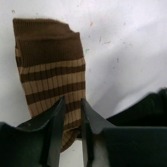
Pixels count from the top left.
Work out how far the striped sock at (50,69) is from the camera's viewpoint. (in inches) 6.2
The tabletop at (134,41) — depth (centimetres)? 25.9
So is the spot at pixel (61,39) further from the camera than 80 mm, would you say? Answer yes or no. yes
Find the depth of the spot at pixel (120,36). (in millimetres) 236
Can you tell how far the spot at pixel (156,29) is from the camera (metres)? 0.295
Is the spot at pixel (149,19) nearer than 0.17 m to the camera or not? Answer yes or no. no
